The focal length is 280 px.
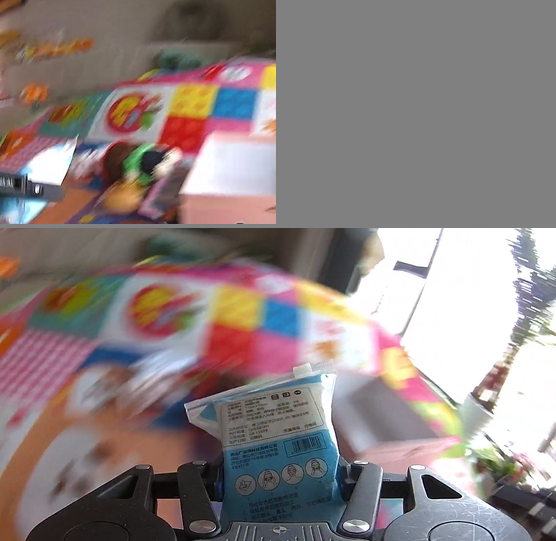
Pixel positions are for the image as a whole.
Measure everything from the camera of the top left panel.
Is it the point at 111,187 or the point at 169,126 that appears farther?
the point at 169,126

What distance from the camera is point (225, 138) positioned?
1.445 feet

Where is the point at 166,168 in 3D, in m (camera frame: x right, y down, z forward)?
(0.037, 0.076, 0.367)

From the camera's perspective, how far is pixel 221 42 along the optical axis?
1.305 metres

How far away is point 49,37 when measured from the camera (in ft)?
6.727

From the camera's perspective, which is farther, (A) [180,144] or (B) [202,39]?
(B) [202,39]

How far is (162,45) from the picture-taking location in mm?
1420

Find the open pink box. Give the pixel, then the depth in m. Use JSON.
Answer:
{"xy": [267, 209], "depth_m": 0.251}

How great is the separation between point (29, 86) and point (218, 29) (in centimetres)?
126.4

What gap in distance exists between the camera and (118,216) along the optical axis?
0.369m

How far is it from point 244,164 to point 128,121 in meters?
0.324

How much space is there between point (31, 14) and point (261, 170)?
7.290 ft

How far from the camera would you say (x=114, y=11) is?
1725mm

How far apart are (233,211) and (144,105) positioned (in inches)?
17.83

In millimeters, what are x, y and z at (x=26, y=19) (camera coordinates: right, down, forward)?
(-954, -796, 2149)

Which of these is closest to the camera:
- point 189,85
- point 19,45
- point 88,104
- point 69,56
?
point 189,85

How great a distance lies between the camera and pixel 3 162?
679mm

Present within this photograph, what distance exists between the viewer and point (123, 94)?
754 millimetres
